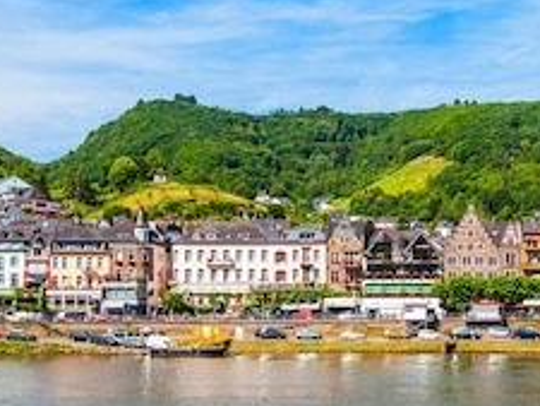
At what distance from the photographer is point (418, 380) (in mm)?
61517

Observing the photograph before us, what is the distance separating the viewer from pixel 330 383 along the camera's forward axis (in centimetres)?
6057

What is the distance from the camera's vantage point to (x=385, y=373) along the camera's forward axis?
217ft

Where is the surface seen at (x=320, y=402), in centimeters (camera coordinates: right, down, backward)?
(252, 990, -5136)

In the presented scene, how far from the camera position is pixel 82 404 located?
53806 mm

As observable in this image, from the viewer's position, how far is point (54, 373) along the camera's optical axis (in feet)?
234

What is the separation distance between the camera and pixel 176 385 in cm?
6205

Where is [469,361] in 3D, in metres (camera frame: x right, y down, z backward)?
(14.36, 11.48, -73.65)

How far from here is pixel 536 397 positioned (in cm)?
5205

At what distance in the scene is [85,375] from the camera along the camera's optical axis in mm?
69484

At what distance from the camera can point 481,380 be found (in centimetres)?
6080

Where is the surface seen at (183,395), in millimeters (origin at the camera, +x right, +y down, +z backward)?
(-4533, 10376, -56781)

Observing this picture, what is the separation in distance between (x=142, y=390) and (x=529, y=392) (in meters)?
21.7
